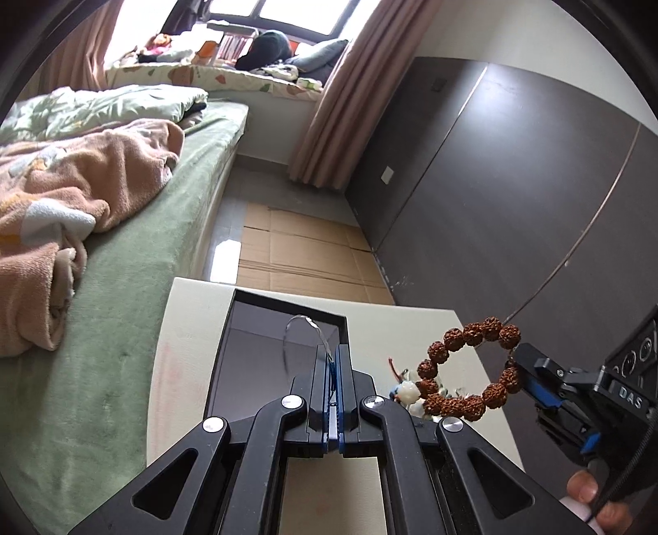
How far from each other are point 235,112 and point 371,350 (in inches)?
46.25

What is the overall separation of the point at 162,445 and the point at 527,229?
2.868ft

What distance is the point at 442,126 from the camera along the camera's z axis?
902 millimetres

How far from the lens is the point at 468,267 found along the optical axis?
0.77 metres

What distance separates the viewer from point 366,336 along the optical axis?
0.994ft

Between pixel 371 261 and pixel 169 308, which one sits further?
pixel 371 261

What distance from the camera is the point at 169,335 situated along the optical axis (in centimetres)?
19.9

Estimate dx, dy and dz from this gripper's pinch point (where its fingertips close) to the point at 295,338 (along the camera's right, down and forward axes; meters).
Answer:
(-0.036, 0.019, 0.123)

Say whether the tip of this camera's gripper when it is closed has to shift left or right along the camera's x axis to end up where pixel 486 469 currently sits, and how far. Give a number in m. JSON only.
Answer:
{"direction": "right", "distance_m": 0.043}

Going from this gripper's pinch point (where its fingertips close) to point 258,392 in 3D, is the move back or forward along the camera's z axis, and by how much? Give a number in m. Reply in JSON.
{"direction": "forward", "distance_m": 0.071}

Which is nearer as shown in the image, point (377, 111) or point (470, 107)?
point (470, 107)

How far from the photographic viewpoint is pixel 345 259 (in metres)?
1.20

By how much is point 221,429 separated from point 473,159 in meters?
1.03

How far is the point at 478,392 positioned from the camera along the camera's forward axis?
29.9 cm

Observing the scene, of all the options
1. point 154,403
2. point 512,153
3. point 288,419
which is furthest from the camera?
point 512,153

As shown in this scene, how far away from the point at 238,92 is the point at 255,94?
10.5 cm

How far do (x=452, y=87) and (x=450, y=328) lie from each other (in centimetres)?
117.1

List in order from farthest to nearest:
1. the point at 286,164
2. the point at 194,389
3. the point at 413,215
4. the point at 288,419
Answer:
the point at 286,164
the point at 413,215
the point at 194,389
the point at 288,419

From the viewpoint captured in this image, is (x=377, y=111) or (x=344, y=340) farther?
(x=377, y=111)

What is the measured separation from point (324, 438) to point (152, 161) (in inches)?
17.32

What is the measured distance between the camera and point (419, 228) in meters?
1.02

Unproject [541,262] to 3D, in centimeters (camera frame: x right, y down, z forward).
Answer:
(58.1, -6.6, 51.9)

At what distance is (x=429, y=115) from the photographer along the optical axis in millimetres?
977

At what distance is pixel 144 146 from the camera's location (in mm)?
294

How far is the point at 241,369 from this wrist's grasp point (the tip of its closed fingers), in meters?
0.12

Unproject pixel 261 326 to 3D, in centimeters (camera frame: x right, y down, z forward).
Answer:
(-6.6, 3.8, 23.3)

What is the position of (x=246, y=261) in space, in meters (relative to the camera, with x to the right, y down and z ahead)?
(-0.329, -0.097, 0.941)
